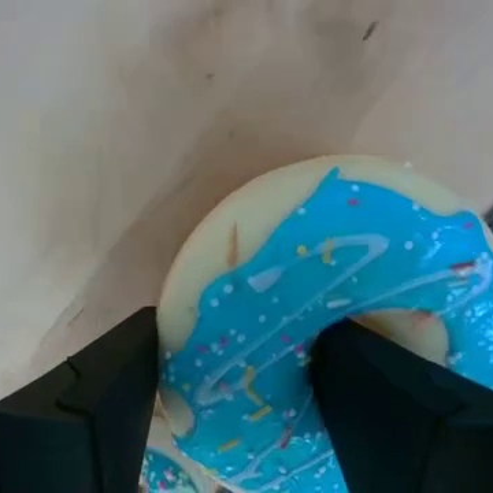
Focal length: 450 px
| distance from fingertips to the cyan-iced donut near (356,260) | 38 mm |
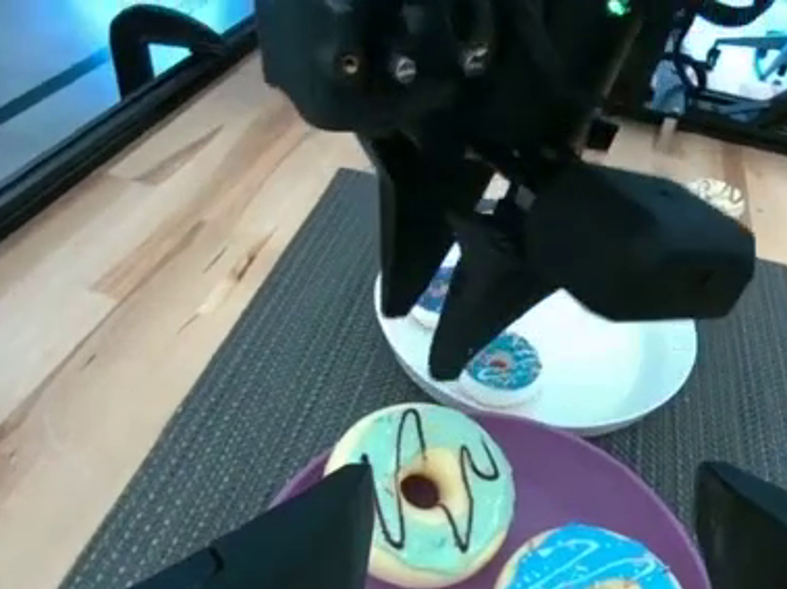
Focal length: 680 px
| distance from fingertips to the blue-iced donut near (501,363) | 262 mm |
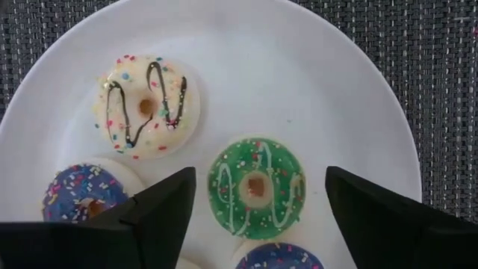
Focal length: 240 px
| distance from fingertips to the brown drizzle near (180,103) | 50 mm |
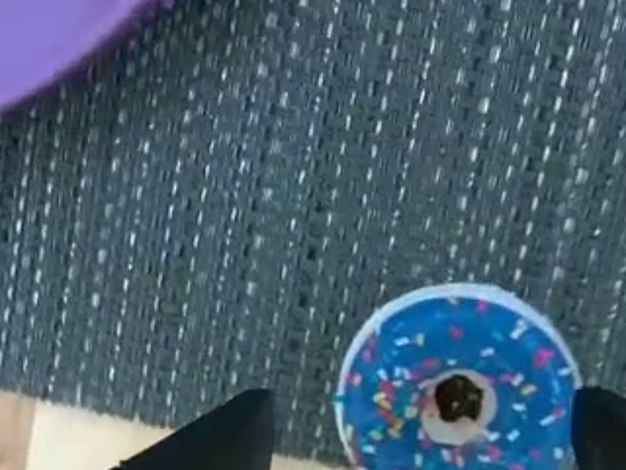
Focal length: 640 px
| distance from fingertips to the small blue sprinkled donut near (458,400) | 7 mm |
